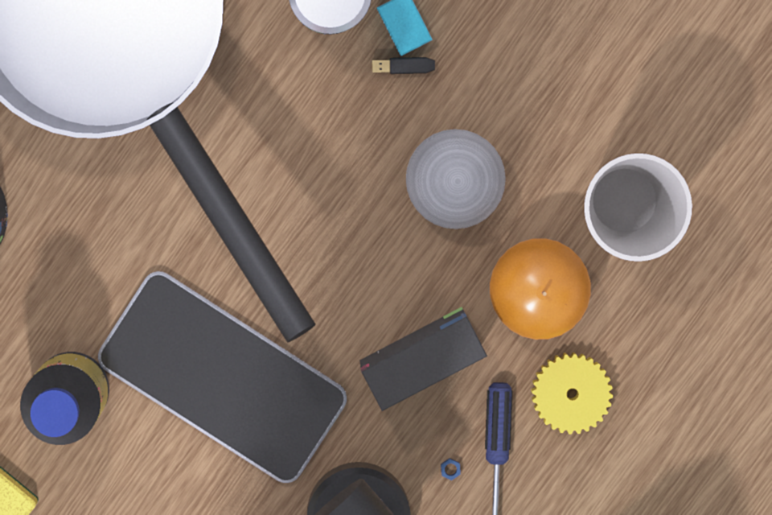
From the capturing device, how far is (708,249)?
2070 mm

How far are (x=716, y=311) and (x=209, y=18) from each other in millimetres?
399

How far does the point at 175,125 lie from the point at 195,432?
0.765 feet

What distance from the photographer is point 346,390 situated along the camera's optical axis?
2.072 meters

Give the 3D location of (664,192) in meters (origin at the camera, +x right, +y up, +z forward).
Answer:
(0.187, 0.043, 2.034)

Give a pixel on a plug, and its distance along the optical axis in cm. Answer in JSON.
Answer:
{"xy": [404, 65], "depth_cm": 204.5}

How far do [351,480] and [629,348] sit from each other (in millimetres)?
212

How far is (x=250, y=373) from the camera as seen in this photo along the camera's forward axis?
2.061m

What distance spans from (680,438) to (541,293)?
0.159m

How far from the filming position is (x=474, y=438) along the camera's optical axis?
6.811 feet

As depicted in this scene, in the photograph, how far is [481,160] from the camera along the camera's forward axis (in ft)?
6.571

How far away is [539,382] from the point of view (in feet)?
6.761

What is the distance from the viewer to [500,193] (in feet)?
6.623

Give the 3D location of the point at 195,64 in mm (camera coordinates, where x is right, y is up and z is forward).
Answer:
(-129, 130, 2050)

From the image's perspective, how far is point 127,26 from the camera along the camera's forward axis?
6.715 ft

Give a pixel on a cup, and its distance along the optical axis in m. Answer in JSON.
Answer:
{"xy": [638, 207], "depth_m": 2.063}

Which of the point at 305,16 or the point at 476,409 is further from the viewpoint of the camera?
the point at 476,409
